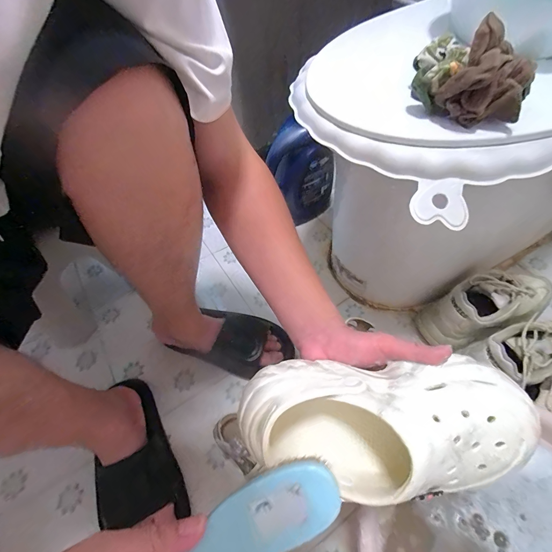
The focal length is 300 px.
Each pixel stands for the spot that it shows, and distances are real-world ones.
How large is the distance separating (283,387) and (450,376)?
0.153 meters

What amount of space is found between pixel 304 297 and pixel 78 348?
51.3cm

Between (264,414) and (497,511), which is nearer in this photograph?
(264,414)

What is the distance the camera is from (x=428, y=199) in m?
0.309

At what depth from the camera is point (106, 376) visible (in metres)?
0.606

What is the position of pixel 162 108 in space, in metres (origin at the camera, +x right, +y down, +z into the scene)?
(-0.076, -0.113, 0.210)

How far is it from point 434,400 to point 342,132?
28.4 centimetres

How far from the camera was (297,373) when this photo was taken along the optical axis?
11.40 inches

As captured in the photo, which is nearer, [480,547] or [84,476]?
[480,547]

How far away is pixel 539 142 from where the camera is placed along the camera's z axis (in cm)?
29.7

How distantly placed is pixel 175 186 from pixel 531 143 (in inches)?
13.57

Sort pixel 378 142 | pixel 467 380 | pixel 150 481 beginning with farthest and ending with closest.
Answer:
pixel 150 481 > pixel 378 142 > pixel 467 380

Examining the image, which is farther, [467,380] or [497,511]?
[497,511]

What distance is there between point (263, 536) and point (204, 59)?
351 mm

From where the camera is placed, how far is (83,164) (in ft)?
0.694

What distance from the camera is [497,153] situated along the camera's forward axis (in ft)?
0.985

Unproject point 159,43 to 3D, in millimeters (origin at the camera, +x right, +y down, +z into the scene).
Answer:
(-80, -160, 215)

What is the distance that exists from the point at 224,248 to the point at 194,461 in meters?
0.465

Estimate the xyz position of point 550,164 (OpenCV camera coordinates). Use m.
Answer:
(0.277, -0.112, 0.298)

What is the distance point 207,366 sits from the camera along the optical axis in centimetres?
60.9

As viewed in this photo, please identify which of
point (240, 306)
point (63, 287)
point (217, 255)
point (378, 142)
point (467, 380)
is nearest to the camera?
point (467, 380)

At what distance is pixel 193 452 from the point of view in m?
0.517

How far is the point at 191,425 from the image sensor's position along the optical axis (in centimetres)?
54.4
